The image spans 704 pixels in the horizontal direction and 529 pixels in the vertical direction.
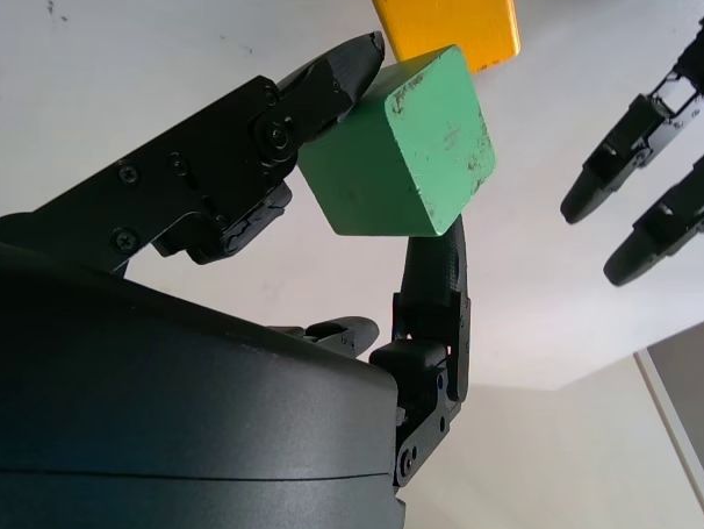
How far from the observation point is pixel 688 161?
1.090 feet

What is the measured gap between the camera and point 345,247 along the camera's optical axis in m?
0.405

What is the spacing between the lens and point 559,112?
0.298 metres

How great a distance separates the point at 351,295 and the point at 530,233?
18.1 cm

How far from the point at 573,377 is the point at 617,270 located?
0.455m

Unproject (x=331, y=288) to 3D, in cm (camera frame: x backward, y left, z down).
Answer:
(-45.6, 2.0, 2.4)

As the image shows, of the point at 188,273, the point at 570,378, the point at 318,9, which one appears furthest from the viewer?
the point at 570,378

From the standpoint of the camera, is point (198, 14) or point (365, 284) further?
point (365, 284)

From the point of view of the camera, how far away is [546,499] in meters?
0.858

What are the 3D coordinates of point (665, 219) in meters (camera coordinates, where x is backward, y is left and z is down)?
(-0.243, -0.170, -0.025)

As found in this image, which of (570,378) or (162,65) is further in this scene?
(570,378)

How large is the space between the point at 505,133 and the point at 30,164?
1.090 feet

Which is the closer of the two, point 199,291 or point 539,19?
point 539,19

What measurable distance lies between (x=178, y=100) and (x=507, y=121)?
0.701ft

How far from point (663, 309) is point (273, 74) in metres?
0.497

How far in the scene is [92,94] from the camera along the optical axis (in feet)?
0.920

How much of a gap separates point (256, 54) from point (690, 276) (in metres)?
0.467

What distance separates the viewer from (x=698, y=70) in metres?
0.244

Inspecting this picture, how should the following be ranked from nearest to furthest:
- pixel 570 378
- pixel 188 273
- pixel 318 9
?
pixel 318 9, pixel 188 273, pixel 570 378

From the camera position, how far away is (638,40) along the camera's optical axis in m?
0.260

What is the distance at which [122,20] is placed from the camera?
0.245m

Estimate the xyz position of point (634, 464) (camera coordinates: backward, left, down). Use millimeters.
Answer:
(-938, -591, 418)

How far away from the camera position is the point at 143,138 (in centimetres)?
30.8
